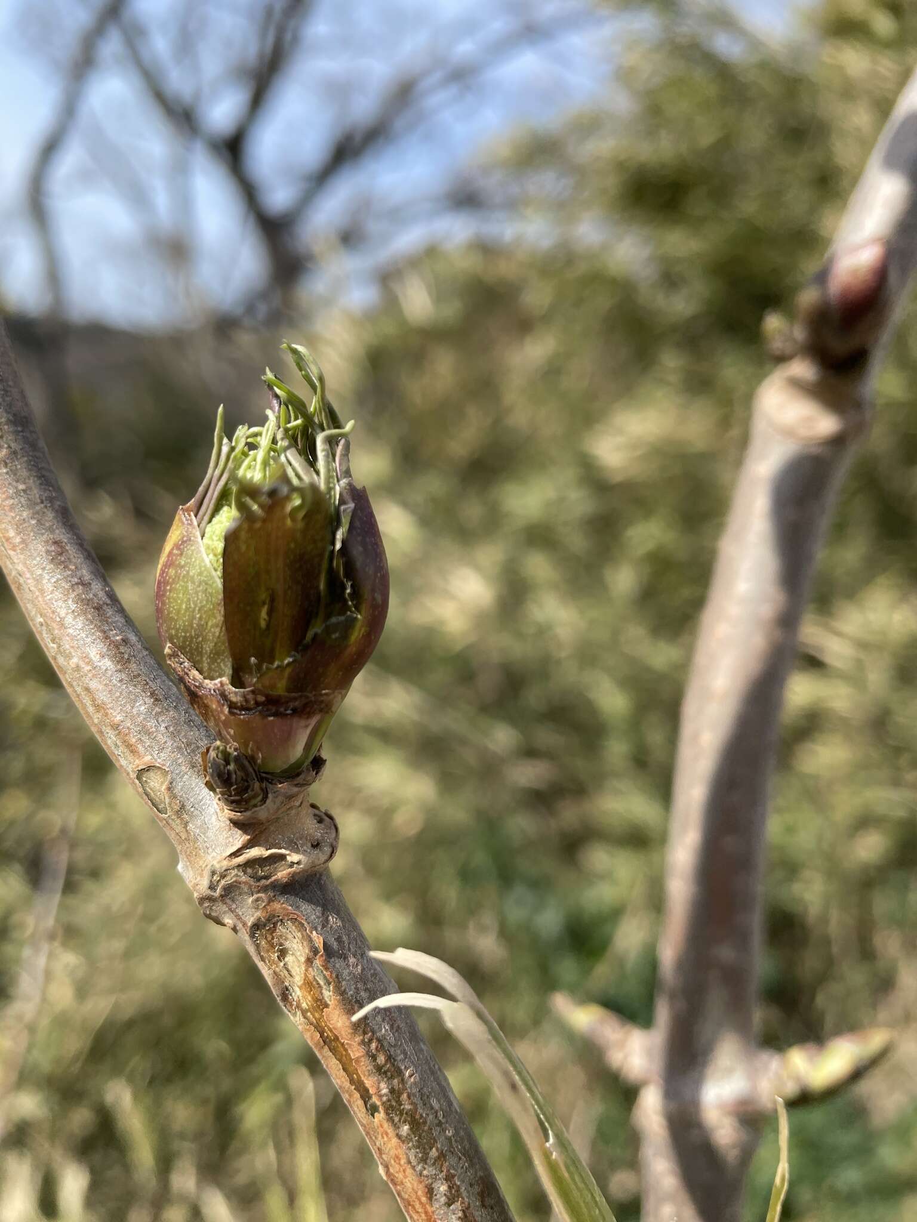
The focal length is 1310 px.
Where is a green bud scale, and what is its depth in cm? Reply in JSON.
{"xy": [273, 579], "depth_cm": 8.3}
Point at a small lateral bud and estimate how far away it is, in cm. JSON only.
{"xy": [857, 281], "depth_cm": 11.3}
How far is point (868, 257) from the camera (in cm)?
11.2
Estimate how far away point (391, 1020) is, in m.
0.09
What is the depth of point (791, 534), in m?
0.12
